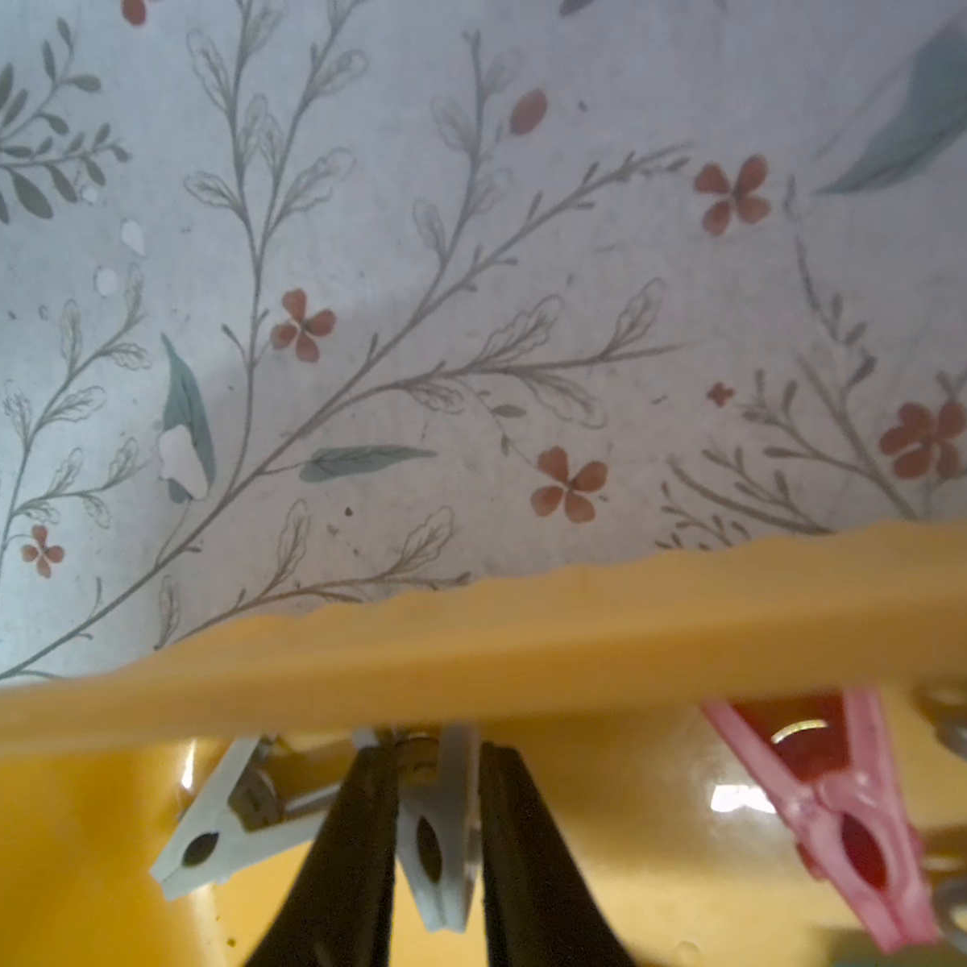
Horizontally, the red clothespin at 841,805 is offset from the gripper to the right.
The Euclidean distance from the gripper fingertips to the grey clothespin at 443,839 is 0.9 cm.
